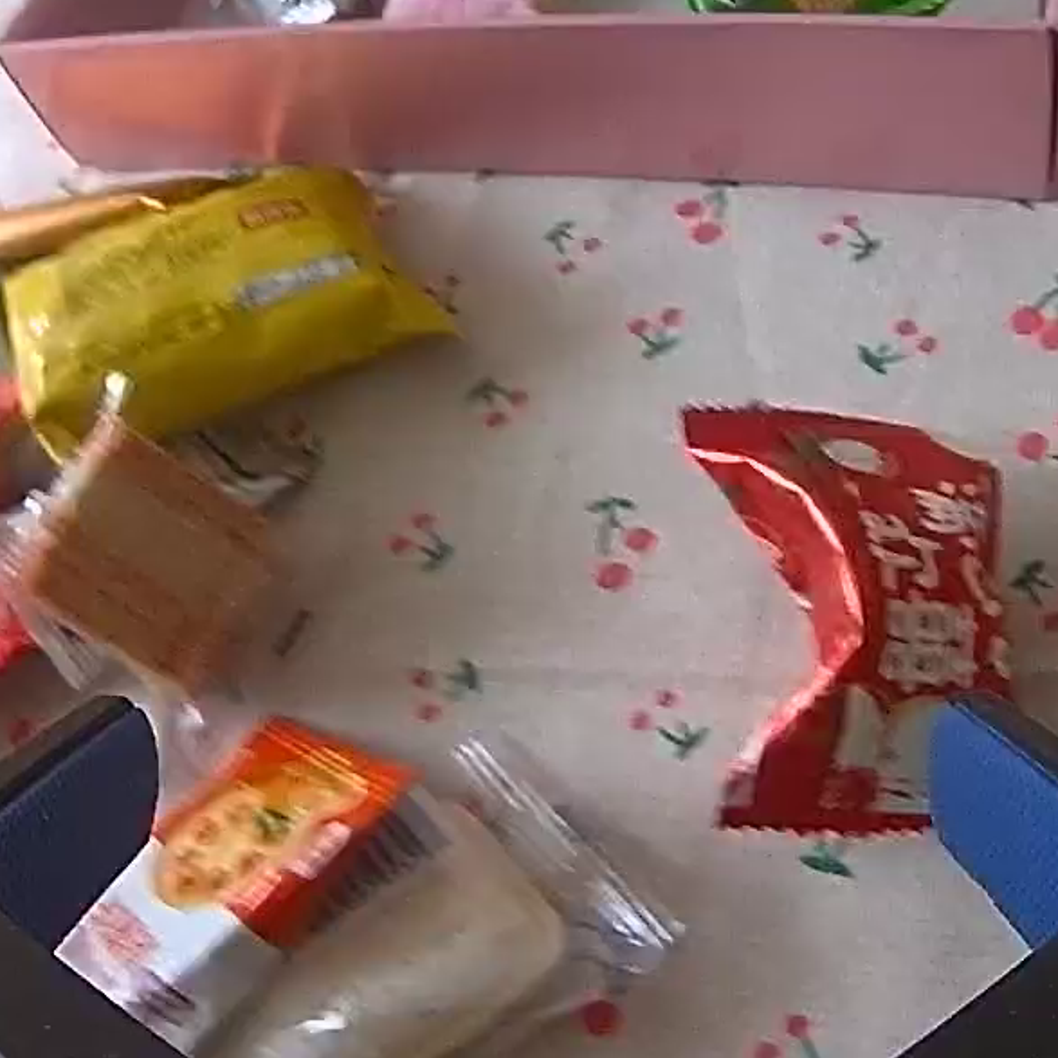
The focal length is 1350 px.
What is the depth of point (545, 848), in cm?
20.3
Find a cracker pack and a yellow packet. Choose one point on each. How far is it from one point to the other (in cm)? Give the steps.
Cracker pack: at (155, 570), depth ≈ 22.6 cm
Yellow packet: at (209, 300), depth ≈ 25.7 cm
Gap across the image ≈ 4.9 cm
Depth gap = 25.7 − 22.6 = 3.1 cm
Distance = √(gap across the image² + depth gap²) = √(4.9² + 3.1²) = 5.8 cm
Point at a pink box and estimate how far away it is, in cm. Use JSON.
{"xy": [543, 83], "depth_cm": 27.1}
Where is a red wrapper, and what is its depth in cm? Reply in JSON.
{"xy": [858, 606], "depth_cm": 18.2}
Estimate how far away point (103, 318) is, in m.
0.257
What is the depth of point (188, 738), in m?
0.233
